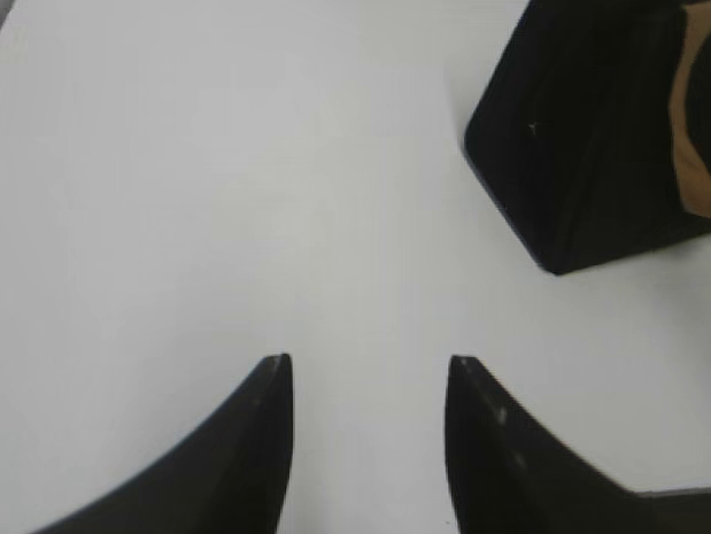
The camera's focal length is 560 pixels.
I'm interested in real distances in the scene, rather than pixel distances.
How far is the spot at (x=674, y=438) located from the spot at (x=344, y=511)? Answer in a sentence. Between the spot at (x=674, y=438) and the spot at (x=344, y=511), the distance is 209 mm.
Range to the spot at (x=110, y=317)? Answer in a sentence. By my estimate, the spot at (x=110, y=317) is 382 mm from the camera.
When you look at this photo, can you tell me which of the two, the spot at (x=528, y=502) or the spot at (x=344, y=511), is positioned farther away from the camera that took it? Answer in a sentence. Of the spot at (x=528, y=502) and the spot at (x=344, y=511), the one with the larger depth is the spot at (x=344, y=511).
